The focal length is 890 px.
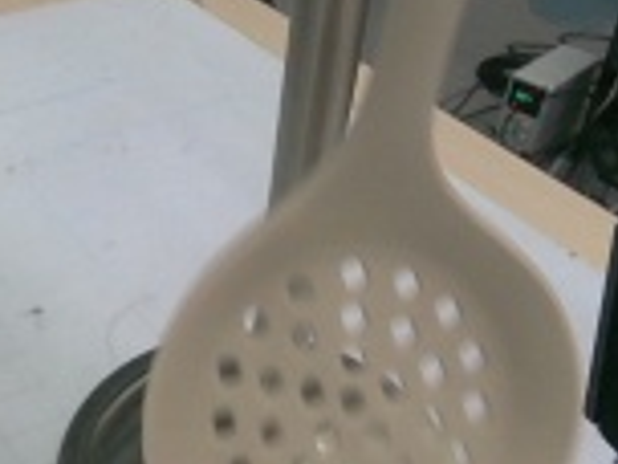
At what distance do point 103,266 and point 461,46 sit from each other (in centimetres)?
185.7

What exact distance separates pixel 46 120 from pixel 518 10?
6.631 ft

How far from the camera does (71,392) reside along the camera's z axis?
342mm

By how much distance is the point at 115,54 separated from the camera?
0.58 m

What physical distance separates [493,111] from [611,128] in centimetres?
27.4

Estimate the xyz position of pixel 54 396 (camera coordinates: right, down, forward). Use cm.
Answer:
(-10.0, 6.5, 33.8)

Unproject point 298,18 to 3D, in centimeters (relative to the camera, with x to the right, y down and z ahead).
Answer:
(-0.3, -5.0, 21.3)

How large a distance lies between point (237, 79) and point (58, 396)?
0.29 metres

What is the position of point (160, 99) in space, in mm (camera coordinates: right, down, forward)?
(-91, -81, 537)

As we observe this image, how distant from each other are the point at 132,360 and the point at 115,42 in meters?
0.31

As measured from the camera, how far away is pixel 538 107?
5.632 ft

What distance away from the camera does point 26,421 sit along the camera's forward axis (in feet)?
1.07

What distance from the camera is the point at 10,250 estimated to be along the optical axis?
406 millimetres

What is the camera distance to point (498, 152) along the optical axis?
0.53 m

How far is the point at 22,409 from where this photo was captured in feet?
1.08

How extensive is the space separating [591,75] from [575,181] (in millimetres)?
241

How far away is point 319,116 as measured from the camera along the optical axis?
0.22 m

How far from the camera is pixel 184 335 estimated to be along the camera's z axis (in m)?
0.20
